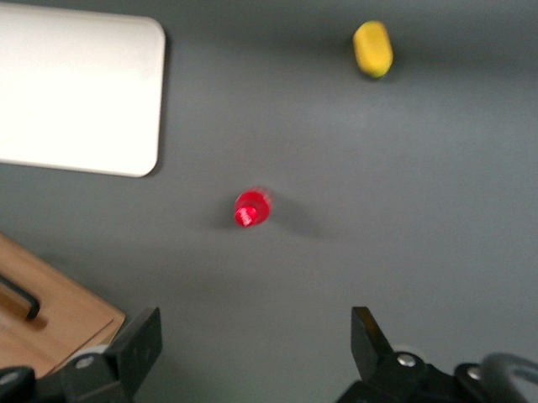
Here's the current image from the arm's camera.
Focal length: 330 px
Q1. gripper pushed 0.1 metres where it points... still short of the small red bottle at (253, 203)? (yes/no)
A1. Yes

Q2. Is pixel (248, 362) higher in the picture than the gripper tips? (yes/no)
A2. No

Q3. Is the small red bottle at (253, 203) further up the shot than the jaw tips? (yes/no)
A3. Yes

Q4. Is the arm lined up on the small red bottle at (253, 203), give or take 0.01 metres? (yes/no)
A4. No

